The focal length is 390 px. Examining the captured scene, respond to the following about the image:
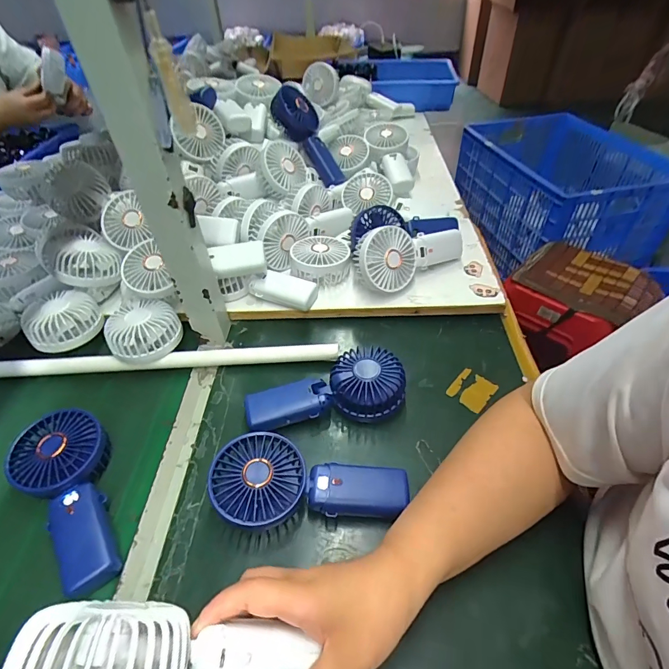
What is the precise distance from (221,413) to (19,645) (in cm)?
27.0

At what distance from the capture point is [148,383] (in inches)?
20.17

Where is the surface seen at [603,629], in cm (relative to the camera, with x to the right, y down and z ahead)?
(19.6, 21.6, 28.8)

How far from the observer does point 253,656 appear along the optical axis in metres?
0.237

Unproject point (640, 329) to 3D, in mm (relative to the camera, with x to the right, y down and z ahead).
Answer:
(206, -3, 265)

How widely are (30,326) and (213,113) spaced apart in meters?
0.420

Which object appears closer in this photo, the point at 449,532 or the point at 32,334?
the point at 449,532

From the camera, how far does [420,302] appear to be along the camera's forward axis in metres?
0.546

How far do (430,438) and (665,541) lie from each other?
23.6 cm

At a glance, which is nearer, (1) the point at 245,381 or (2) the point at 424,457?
(2) the point at 424,457

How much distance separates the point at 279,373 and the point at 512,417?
277 mm

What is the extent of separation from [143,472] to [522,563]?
1.247 ft

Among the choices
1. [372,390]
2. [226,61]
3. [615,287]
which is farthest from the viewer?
[226,61]

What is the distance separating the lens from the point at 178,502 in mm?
387

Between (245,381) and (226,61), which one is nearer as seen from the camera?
(245,381)

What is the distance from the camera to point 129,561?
1.174 feet

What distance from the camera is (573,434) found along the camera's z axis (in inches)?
12.07

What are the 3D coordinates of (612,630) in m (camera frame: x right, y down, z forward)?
(0.197, 0.210, 0.279)

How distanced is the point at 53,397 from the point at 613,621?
0.602 m

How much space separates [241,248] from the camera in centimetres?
53.6

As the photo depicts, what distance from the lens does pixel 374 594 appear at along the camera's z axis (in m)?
0.257

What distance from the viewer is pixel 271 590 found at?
0.253m

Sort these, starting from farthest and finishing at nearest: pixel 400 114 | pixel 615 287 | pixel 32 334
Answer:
pixel 400 114 > pixel 615 287 > pixel 32 334
